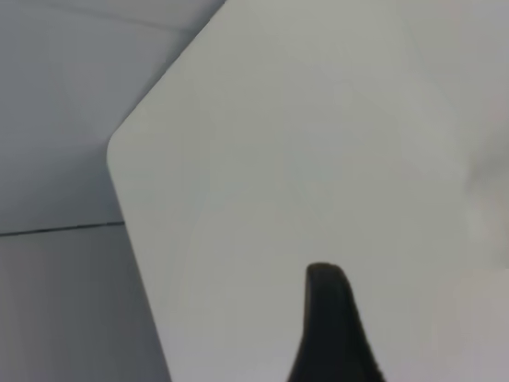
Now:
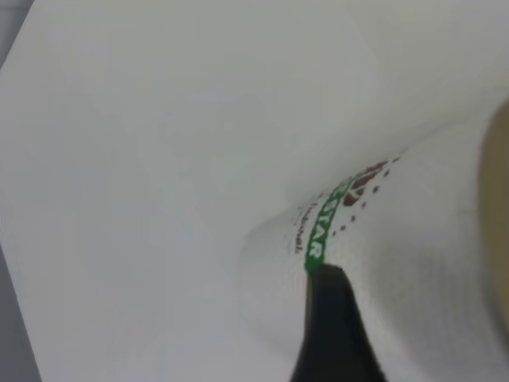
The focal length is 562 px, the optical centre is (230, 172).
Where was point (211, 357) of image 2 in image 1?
[380, 307]
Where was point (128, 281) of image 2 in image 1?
[289, 254]
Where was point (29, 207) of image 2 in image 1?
[175, 203]
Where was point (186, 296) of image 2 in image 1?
[355, 259]
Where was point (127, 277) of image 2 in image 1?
[288, 251]
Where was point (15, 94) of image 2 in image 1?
[170, 107]
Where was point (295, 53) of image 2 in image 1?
[484, 54]
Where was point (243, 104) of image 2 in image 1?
[428, 96]
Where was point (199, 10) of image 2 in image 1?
[387, 27]
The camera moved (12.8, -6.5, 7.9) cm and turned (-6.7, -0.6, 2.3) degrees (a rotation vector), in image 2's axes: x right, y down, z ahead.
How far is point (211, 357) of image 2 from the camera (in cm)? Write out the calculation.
Same point in image 1: (380, 307)
Lens distortion: small
Without the rotation = (380, 307) rotated by (6.7, 0.6, -2.3) degrees = (387, 233)
Parallax in x = 387 - 211 = 176 px
Pixels from centre = 387 - 230 = 157 px
Depth = (focal length * move right - pixels from centre * move ahead) / parallax = (562 * 12.8 - 157 * 7.9) / 176 = (7193.6 - 1240.3) / 176 = 5953.3 / 176 = 33.8 cm
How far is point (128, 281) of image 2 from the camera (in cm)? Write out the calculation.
Same point in image 1: (289, 254)
Lens distortion: small
Without the rotation = (289, 254) rotated by (6.7, 0.6, -2.3) degrees = (296, 185)
Parallax in x = 296 - 128 = 168 px
Pixels from centre = 296 - 230 = 66 px
Depth = (focal length * move right - pixels from centre * move ahead) / parallax = (562 * 12.8 - 66 * 7.9) / 168 = (7193.6 - 521.4) / 168 = 6672.2 / 168 = 39.7 cm
